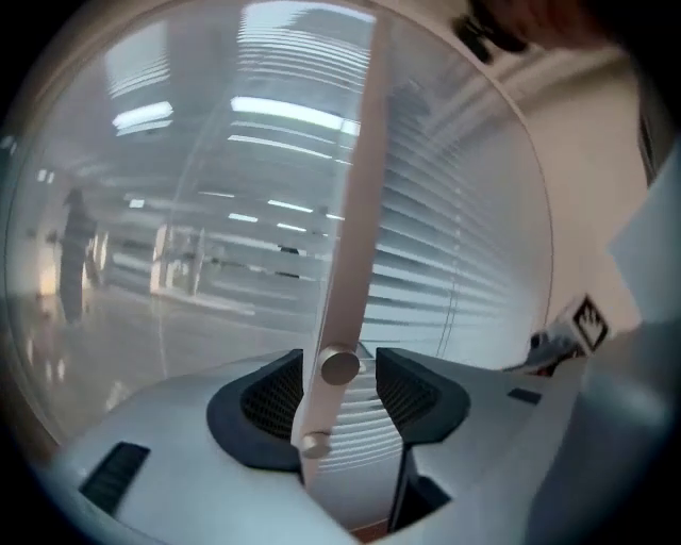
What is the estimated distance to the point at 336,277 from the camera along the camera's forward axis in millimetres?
106

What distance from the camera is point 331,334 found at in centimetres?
11.7

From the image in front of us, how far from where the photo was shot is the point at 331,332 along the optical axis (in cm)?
11.7

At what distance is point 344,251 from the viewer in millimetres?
107

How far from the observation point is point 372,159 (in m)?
0.113

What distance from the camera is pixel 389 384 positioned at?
0.074 meters

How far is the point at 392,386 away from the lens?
0.073m

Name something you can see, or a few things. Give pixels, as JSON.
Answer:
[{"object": "pale rod", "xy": [355, 159]}]

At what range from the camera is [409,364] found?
2.57 inches
